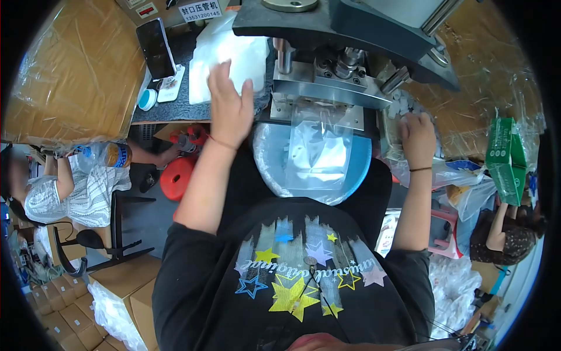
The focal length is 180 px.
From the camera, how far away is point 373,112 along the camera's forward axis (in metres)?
0.40

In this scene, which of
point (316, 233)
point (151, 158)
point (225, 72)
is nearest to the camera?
point (225, 72)

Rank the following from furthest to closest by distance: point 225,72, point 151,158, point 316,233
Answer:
point 151,158, point 316,233, point 225,72

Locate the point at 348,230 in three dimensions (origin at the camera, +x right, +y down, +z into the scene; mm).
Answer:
(173, 129, 393)

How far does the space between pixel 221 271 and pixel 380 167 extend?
57.5 cm

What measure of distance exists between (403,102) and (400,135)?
0.10m

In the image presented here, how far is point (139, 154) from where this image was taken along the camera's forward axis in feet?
2.94

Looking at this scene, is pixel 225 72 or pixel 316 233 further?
pixel 316 233

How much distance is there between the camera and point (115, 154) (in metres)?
0.48

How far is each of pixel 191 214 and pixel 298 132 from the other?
262 millimetres

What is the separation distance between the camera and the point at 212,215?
351 mm

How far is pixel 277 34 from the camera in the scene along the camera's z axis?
0.12 metres

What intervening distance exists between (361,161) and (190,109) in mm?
520

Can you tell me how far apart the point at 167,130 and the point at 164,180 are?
0.30 m

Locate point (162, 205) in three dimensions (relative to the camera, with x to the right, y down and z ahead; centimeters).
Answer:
(-79.3, 20.7, 107.4)

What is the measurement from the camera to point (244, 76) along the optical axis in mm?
371

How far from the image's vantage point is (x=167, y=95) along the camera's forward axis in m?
0.38

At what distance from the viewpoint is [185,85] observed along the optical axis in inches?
15.17

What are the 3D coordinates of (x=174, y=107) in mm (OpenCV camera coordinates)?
(-257, -174, 386)

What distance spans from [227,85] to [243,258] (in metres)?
0.30

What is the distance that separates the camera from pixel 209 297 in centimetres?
19.5
